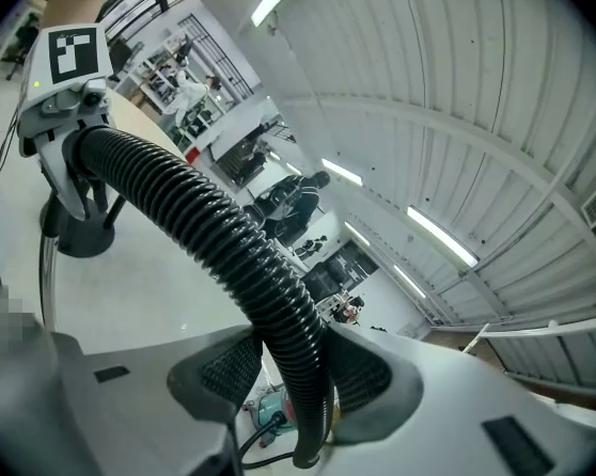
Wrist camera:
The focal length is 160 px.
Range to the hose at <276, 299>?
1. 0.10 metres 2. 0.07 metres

2

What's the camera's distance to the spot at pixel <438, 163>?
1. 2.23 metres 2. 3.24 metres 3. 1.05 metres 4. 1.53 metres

4

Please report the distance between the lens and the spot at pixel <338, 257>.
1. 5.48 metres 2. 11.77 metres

1

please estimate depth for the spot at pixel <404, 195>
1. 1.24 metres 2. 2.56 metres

2

